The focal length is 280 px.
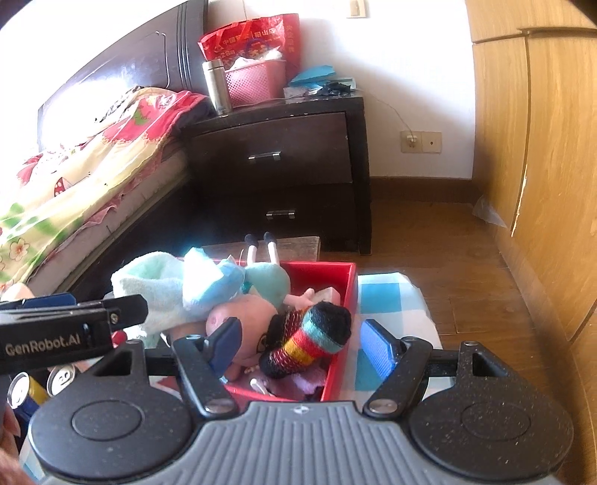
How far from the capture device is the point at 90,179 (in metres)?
0.514

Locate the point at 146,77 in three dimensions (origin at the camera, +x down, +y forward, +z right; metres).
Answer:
(-0.756, 0.836, -0.641)

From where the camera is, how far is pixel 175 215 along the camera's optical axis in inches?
29.16

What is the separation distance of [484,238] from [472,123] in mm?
447

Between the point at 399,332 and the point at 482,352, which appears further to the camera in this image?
the point at 399,332

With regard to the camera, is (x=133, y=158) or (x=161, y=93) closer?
(x=133, y=158)

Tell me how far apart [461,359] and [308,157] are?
674 millimetres

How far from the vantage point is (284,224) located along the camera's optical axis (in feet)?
2.746

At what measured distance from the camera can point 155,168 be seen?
0.645 m

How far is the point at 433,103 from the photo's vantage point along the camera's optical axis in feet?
2.717

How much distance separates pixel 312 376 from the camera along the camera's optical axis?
0.237 meters

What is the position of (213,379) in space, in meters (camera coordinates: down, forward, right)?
(0.032, 0.067, -0.023)

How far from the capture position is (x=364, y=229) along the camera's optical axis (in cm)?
79.0

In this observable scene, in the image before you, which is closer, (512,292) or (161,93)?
(512,292)

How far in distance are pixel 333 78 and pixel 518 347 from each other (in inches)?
37.23

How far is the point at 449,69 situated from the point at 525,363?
3.174 ft

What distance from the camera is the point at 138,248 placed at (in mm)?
602

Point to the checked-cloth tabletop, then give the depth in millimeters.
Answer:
(384, 294), 362 millimeters
